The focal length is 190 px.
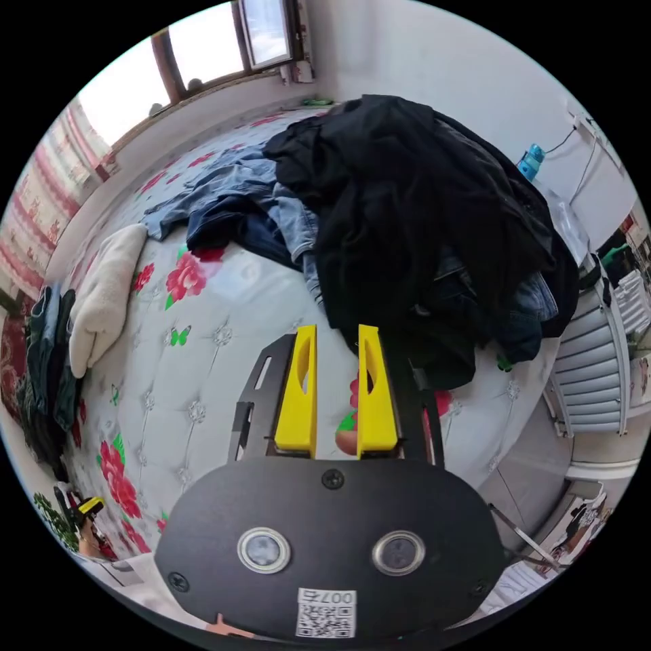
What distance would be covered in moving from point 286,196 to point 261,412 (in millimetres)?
296

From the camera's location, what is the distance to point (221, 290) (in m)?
0.256

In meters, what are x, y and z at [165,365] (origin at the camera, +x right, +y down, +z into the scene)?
(-0.243, 0.050, 0.224)

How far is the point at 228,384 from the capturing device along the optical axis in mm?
211

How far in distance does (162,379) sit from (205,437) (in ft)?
0.375

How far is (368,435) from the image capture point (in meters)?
0.061

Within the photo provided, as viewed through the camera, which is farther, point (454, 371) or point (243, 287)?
point (243, 287)

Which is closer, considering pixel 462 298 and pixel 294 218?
pixel 462 298

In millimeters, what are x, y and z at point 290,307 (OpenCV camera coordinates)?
(-46, -31, 240)

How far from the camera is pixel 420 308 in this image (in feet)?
0.613

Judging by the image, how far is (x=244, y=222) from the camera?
0.904 feet

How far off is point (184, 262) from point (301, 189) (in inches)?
9.93

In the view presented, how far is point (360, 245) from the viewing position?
6.11 inches

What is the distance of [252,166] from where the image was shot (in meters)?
0.293

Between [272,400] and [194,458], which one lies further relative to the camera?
[194,458]

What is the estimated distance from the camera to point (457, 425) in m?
0.181

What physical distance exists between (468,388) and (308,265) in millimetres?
252

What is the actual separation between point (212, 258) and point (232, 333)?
0.154m

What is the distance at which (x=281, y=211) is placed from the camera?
0.246 metres

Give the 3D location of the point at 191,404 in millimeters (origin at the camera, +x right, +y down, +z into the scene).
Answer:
(-179, 96, 204)

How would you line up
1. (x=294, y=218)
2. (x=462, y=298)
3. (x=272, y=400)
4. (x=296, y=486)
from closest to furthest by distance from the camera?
(x=296, y=486), (x=272, y=400), (x=462, y=298), (x=294, y=218)

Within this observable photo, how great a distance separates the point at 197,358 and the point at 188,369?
0.86 inches

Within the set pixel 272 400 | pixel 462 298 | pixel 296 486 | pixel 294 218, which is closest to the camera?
pixel 296 486
